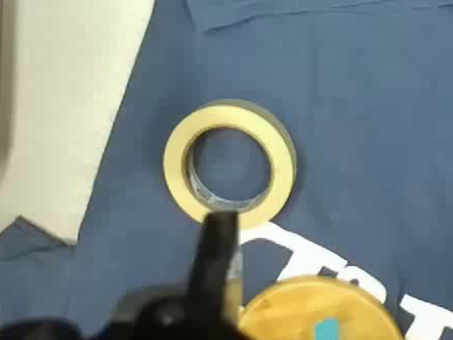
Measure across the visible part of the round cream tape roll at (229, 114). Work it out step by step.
Actual span ~ 11.5 cm
Opposite edges: (164, 151), (294, 173)
Span in pixels = sqrt((294 - 164)**2 + (173 - 151)**2) = 132 px
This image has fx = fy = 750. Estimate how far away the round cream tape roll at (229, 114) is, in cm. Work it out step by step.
Depth = focal length * actual span / span in pixels = 750 * 11.5 / 132 = 65.3 cm
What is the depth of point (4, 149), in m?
0.724
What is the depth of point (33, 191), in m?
0.730
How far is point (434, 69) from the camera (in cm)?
61.5
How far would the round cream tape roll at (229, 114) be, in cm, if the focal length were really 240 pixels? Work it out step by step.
Depth = focal length * actual span / span in pixels = 240 * 11.5 / 132 = 20.9 cm
